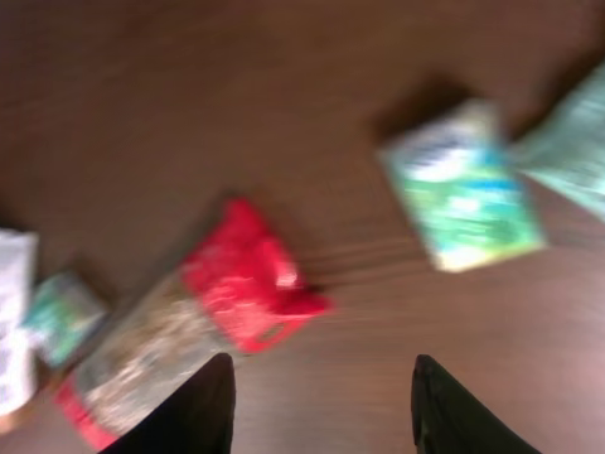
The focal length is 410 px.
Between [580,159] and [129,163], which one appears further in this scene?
[129,163]

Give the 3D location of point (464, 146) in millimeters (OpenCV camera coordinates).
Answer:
(78, -38, 192)

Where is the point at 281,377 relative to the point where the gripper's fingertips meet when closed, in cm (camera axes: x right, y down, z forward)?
(-2.0, 8.4, 22.8)

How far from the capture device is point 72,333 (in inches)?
13.87

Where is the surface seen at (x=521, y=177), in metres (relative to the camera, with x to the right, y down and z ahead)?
(0.117, -0.027, 0.213)

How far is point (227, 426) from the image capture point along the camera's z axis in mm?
89

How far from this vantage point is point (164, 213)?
311mm

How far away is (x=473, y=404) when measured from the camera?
0.068m

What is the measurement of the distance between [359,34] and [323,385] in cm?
24.2

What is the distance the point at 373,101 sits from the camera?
22.8cm

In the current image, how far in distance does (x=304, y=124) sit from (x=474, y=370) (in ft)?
0.627

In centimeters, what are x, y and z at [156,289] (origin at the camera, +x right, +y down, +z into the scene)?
(-11.0, 4.7, 31.6)

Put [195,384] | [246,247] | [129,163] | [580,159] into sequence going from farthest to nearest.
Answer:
1. [129,163]
2. [246,247]
3. [580,159]
4. [195,384]

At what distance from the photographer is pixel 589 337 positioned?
0.227 meters

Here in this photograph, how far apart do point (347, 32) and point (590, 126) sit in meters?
0.129

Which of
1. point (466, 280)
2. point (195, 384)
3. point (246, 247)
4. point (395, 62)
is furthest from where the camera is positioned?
point (246, 247)

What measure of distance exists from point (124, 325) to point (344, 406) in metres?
0.186

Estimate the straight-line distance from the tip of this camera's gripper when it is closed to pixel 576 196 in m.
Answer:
0.160

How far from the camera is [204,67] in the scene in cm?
25.9

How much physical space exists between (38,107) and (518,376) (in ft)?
1.291

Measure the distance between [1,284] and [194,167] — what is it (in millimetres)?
227

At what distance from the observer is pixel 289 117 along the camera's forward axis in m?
0.250

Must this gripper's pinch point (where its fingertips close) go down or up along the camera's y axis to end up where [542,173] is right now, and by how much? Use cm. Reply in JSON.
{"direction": "up", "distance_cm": 6.0}

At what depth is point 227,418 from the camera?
8.9cm

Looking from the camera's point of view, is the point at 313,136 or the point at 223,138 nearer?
the point at 313,136

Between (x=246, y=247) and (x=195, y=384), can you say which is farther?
(x=246, y=247)

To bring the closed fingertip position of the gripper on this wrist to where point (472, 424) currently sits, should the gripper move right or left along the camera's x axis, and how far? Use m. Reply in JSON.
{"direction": "right", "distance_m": 0.022}
